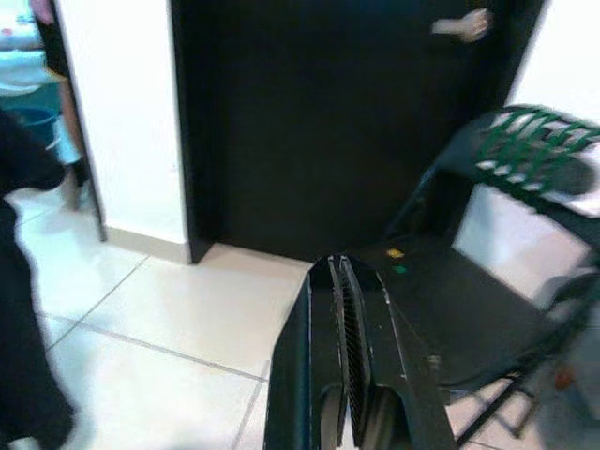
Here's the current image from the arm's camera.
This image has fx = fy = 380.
nearer of the point at (346, 308) and the point at (169, 247):
the point at (346, 308)
the point at (291, 320) distance from lens:
3.3 in
farther from lens, the point at (225, 379) or the point at (163, 175):
the point at (163, 175)
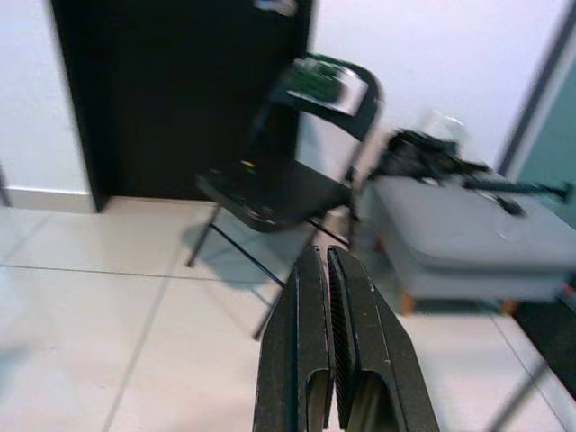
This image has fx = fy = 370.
nearer of the point at (553, 234) and the point at (22, 261):
the point at (553, 234)
the point at (114, 391) distance from lens:
33.3 in
farther from lens, the point at (141, 399) or the point at (10, 202):
the point at (10, 202)
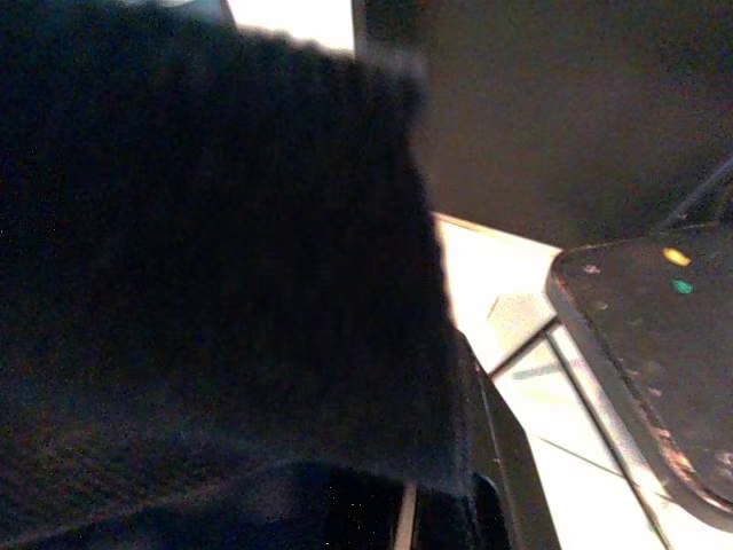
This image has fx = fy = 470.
the point at (482, 497) distance from lens:
2.6 in
farther from lens, the point at (656, 313) or the point at (725, 411):
the point at (656, 313)
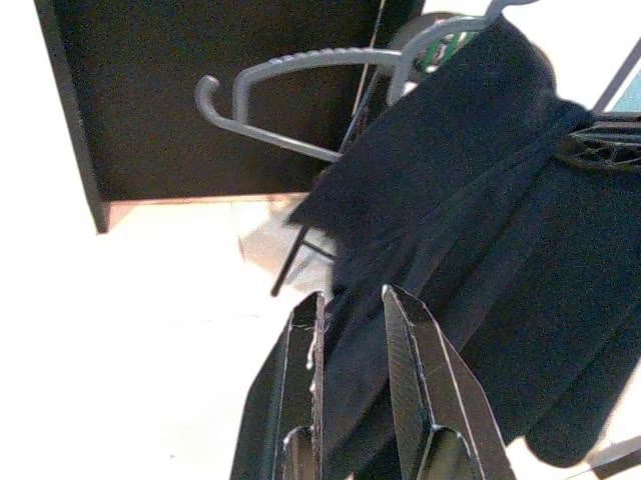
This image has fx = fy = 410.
the point at (125, 377) distance from lens:
31.5 in
farther from lens, the point at (239, 290) or the point at (149, 337):
the point at (239, 290)
